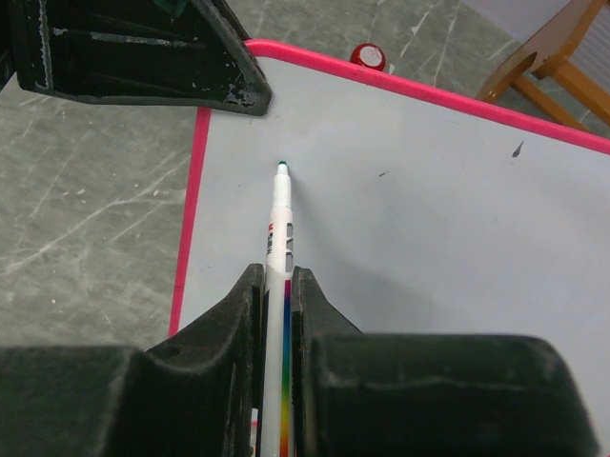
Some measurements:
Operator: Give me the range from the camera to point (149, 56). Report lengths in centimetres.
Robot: Approx. 14.7 centimetres.
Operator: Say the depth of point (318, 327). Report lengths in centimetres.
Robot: Approx. 9.2 centimetres.
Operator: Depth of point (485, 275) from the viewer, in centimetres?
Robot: Approx. 24.1 centimetres.
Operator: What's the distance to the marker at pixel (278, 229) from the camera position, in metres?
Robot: Approx. 0.151 metres.
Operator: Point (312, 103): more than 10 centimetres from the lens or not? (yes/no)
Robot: Yes.
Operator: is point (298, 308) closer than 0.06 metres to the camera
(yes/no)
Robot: No.
